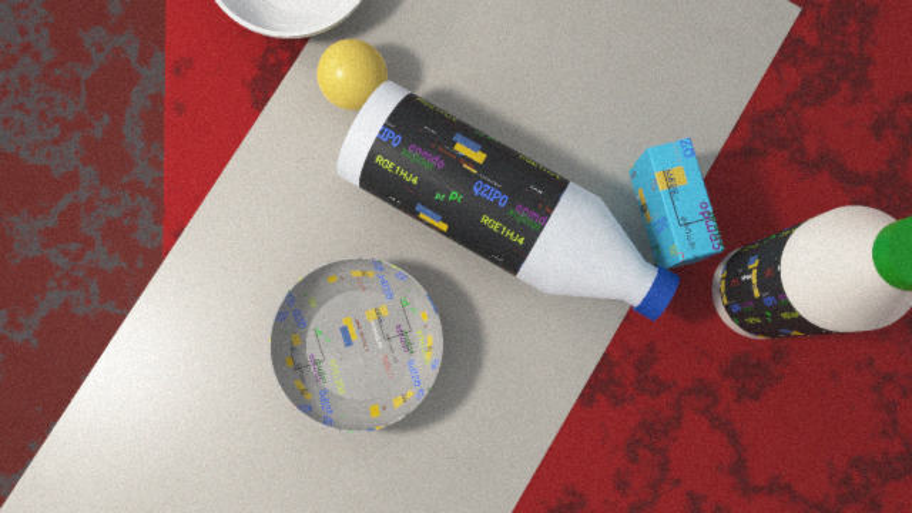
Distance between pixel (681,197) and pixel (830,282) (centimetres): 11
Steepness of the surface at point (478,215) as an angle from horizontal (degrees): 32
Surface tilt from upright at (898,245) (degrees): 90
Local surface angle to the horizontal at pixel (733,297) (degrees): 90
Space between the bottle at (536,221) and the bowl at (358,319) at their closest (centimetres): 3
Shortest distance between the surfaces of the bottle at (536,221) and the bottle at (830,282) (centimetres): 3
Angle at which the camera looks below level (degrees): 82
